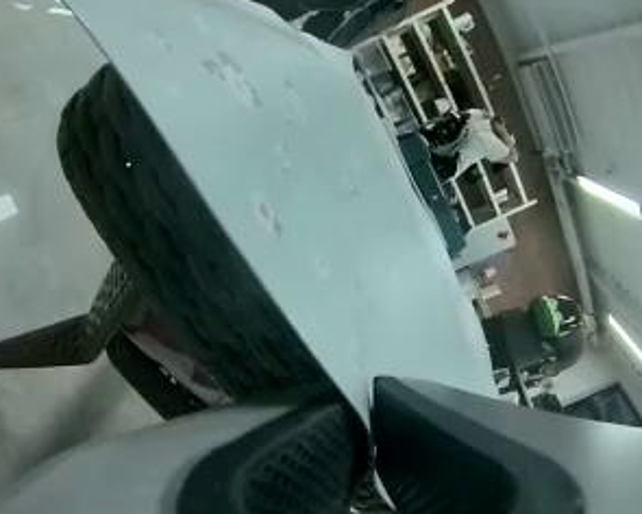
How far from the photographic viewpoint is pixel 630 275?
3529mm

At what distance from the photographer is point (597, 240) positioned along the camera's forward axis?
13.737ft

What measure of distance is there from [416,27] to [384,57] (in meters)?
0.61

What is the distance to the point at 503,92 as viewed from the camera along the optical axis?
12.812ft

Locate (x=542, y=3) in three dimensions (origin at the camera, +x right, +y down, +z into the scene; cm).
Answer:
(247.3, -287.0, 254.5)

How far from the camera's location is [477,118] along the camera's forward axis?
2236 mm

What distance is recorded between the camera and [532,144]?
13.576ft

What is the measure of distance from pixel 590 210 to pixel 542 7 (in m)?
3.08

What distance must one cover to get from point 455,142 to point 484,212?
8.814 ft

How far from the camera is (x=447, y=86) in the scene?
3.66 meters

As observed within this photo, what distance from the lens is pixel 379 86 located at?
3.80 metres

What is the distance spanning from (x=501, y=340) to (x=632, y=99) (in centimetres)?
261.2

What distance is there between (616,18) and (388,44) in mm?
2623

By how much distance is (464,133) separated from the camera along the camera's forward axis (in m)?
2.25

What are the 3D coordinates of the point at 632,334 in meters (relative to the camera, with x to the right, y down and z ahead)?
(4.561, 1.324, 3.625)

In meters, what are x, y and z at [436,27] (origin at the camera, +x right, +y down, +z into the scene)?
(1.483, -3.069, 3.565)

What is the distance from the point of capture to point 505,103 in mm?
3966
